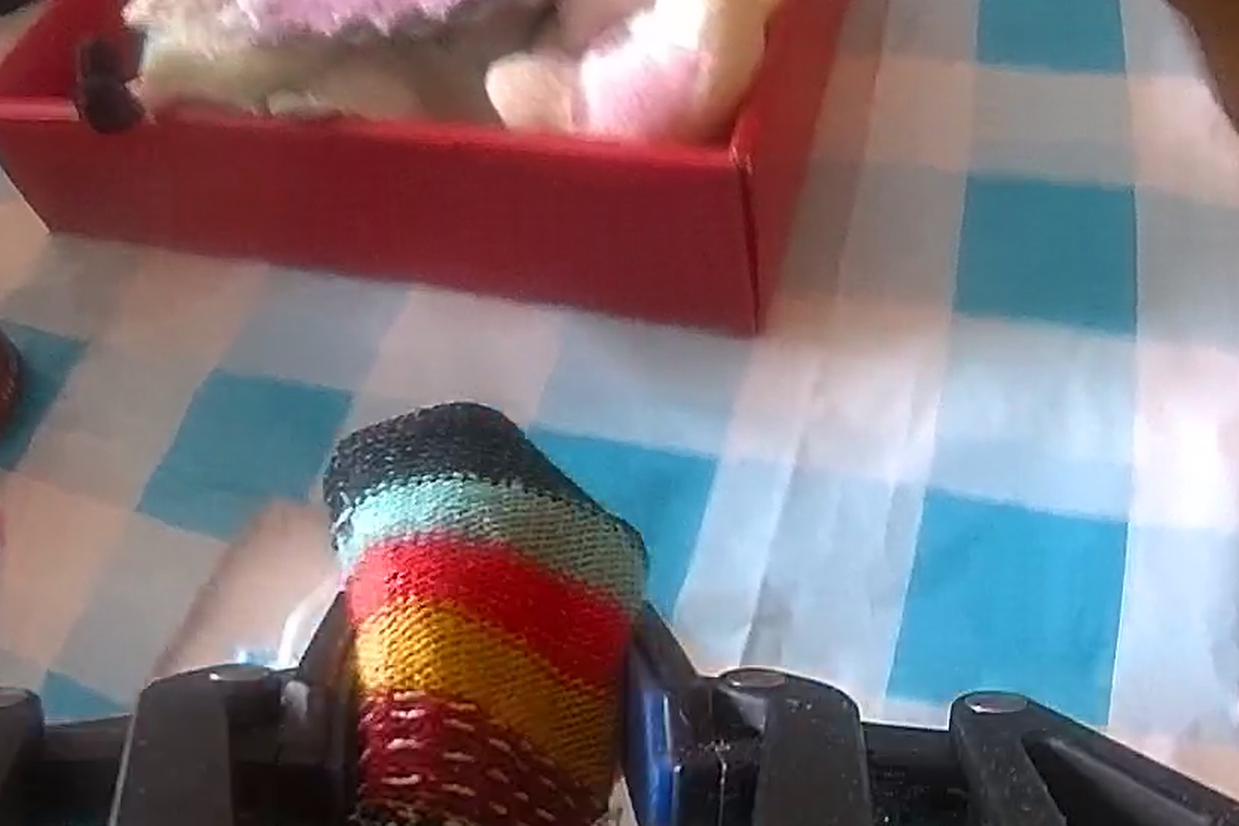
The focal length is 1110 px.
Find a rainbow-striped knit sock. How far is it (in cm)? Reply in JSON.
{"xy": [485, 599], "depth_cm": 11.4}
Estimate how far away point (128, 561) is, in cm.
31.3
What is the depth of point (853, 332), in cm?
29.8
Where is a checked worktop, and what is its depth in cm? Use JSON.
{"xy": [1044, 405], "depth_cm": 26.8}
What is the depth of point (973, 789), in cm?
7.6
